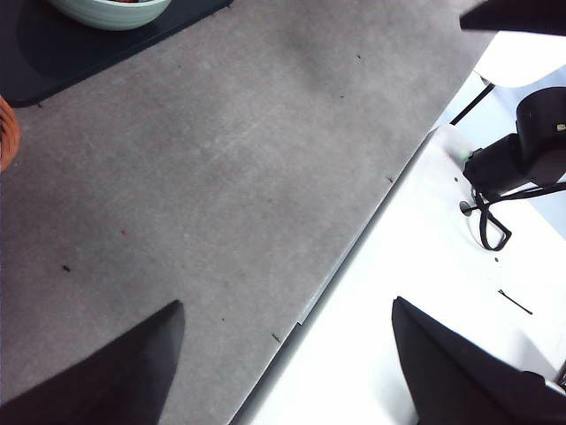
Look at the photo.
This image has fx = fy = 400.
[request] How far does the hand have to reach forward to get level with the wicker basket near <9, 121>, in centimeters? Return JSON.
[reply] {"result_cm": 12.1}
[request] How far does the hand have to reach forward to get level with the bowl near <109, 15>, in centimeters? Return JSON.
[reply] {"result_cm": 21.6}
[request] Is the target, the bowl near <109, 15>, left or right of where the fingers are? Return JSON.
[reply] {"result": "left"}
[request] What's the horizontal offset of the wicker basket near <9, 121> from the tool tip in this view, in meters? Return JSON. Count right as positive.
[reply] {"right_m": -0.156}
